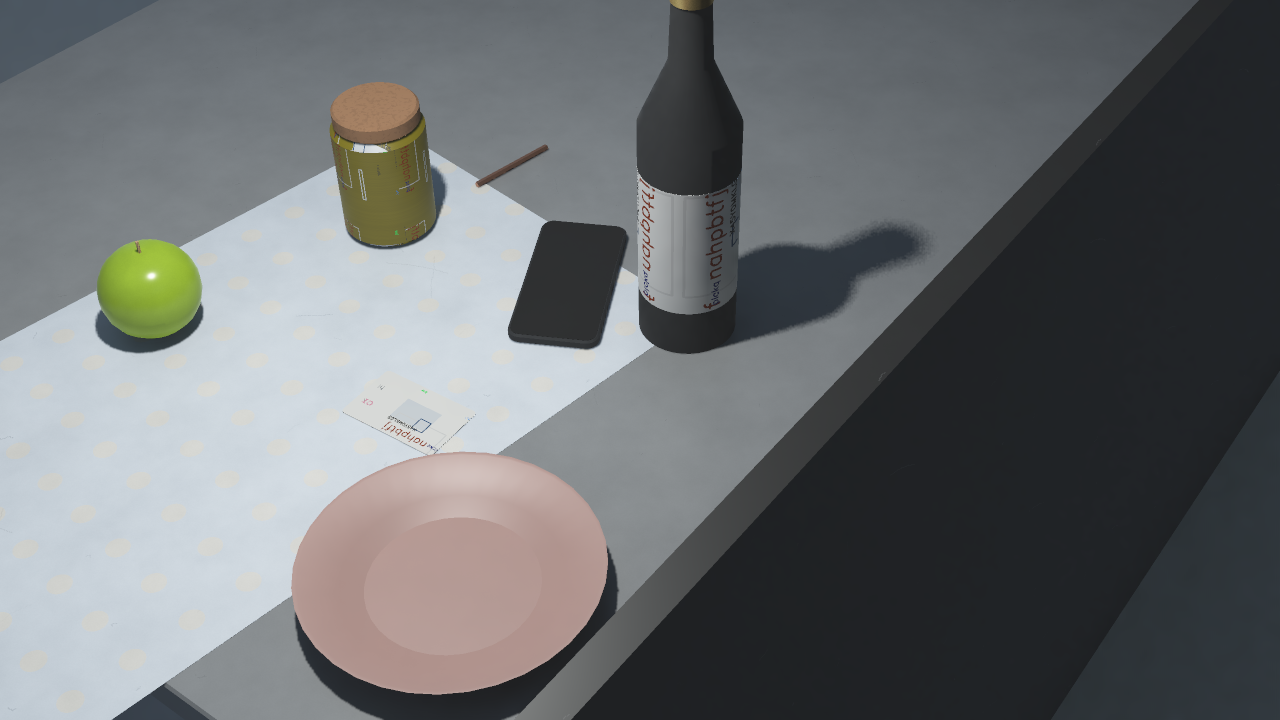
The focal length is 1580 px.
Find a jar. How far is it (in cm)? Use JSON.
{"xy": [382, 163], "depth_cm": 125.9}
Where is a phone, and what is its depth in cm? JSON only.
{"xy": [568, 285], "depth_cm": 126.9}
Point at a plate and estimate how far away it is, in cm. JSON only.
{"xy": [449, 573], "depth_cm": 105.4}
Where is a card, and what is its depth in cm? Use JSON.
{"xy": [409, 412], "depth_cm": 117.3}
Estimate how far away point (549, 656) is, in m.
0.978
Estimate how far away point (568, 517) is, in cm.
107.2
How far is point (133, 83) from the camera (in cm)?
151.4
